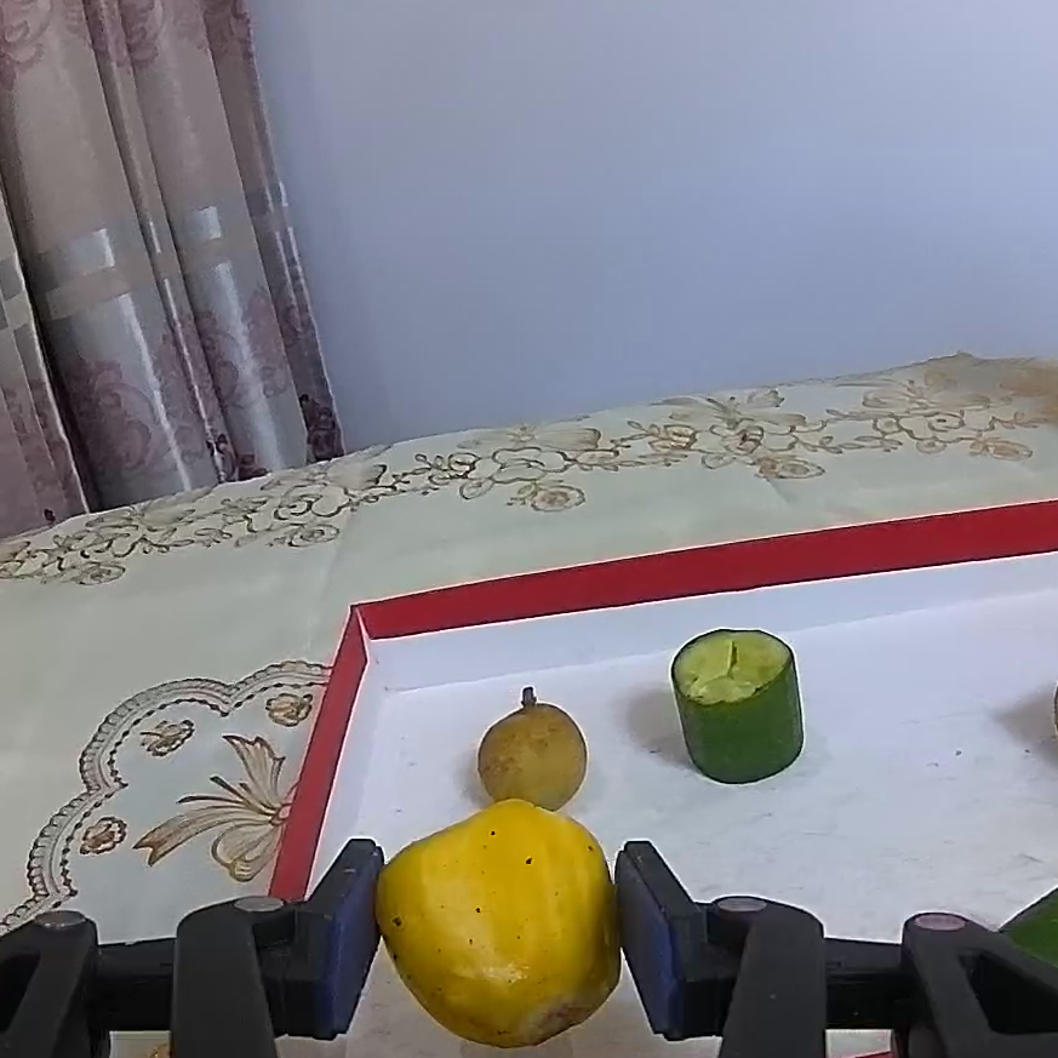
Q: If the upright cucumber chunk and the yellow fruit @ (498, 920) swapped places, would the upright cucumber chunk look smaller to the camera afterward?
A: no
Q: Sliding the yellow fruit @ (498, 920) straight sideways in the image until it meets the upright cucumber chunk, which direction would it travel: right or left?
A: right
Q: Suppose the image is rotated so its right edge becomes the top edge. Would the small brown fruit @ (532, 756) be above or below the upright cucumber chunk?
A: below
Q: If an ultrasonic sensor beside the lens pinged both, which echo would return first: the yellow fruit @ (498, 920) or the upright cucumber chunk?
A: the yellow fruit
